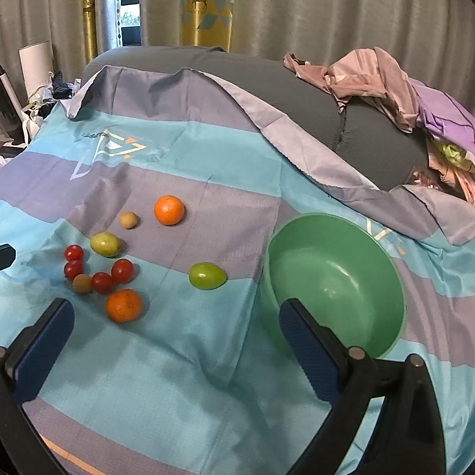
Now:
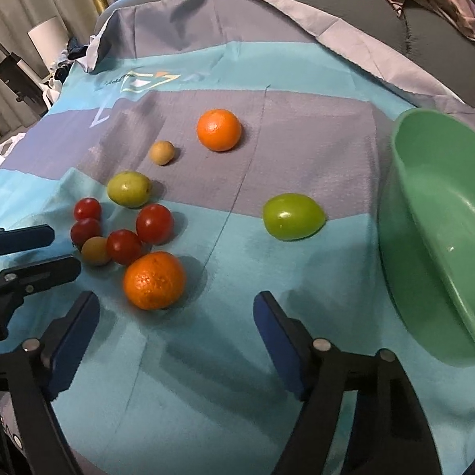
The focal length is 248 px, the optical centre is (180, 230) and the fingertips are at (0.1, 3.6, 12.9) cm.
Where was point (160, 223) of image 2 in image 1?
[127, 272]
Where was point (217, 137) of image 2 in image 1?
[167, 216]
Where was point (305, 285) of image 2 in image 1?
[209, 316]
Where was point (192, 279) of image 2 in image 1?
[145, 307]
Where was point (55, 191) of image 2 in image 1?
[50, 234]
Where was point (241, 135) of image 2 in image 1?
[183, 215]
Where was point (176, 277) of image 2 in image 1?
[138, 305]
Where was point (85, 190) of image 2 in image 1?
[72, 237]
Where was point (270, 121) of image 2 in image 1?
[206, 207]
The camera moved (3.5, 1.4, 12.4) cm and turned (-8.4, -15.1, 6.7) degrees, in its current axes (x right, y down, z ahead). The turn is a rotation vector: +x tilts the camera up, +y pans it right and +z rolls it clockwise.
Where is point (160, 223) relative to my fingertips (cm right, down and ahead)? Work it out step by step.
In image 1: (127, 272)
Lens distortion: small
Without the rotation = (127, 272) rotated by (8.4, 15.1, -6.7) degrees = (196, 237)
Disparity in x = 196 - 160 = 36 px
Pixels from centre = 196 - 180 = 16 px
Depth = (focal length * move right - pixels from centre * move ahead) / disparity = (248 * 3.5 - 16 * 12.4) / 36 = (868 - 198.4) / 36 = 669.6 / 36 = 18.6 cm
Right of the camera = (x - centre x) * depth / focal length = (160 - 180) * 18.6 / 248 = -1.5 cm
Down from the camera = (y - centre y) * depth / focal length = (223 - 230) * 18.6 / 248 = -0.5 cm
Offset = (right, down, depth) - fingertips = (-1.5, -0.5, 18.6) - (0.1, 3.6, 12.9) = (-1.6, -4.1, 5.7) cm
Between the fingers? no
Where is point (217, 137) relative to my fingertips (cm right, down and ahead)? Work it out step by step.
In image 1: (167, 216)
Lens distortion: too large to triangulate
Estimated depth ~ 22.5 cm
Right of the camera ~ 3.6 cm
Down from the camera ~ -8.9 cm
Offset = (right, down, depth) - fingertips = (3.6, -8.9, 22.5) - (0.1, 3.6, 12.9) = (3.5, -12.5, 9.6) cm
Between the fingers? no
